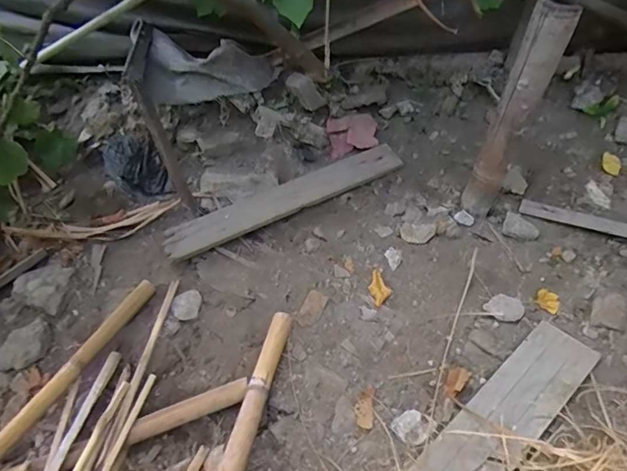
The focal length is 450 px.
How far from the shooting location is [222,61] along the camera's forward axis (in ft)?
3.97

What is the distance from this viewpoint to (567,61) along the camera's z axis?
1.18m

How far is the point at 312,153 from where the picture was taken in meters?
1.18

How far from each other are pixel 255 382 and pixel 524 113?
683 mm

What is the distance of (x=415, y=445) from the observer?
2.437 ft

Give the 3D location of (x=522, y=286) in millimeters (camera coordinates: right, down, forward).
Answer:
(415, 102, 904)

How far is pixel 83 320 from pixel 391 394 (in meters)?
0.67

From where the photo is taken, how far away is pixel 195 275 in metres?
1.01

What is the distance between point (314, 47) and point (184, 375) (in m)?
0.83

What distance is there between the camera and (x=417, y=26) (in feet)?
3.65

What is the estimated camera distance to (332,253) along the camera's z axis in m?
1.00

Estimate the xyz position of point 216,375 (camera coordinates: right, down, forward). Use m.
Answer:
(-0.187, 0.271, 0.872)

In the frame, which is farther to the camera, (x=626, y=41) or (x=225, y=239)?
(x=626, y=41)

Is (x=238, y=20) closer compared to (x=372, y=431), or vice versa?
(x=372, y=431)

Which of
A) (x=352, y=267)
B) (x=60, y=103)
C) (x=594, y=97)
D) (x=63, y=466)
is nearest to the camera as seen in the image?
(x=63, y=466)

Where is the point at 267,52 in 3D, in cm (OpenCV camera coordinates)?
(-12.5, -49.7, 123.2)

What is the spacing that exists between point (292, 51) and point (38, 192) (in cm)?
74.8

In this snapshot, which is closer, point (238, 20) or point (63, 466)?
point (63, 466)

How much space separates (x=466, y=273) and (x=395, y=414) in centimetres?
32.3

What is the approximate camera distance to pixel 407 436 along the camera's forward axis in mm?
755

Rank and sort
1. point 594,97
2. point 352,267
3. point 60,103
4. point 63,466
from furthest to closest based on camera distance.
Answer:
point 60,103 > point 594,97 > point 352,267 > point 63,466

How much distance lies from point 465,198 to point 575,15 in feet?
1.36

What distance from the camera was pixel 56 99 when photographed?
4.442 ft
